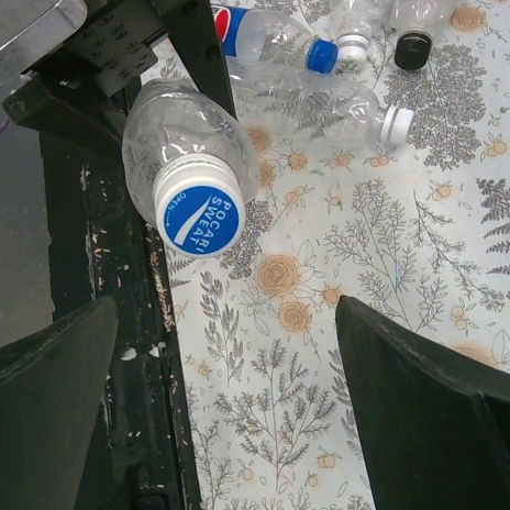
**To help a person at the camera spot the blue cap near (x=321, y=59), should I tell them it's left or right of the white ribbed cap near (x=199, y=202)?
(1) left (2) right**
2

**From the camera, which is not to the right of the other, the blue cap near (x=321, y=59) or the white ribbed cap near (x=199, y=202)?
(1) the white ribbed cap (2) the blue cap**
1

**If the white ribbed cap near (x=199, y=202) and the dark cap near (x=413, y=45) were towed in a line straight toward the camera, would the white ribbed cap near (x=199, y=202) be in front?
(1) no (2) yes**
2

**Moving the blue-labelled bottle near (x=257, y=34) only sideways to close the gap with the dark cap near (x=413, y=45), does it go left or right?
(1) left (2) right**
2

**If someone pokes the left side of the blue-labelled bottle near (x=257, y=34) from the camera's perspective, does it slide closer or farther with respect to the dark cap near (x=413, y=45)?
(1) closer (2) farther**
1

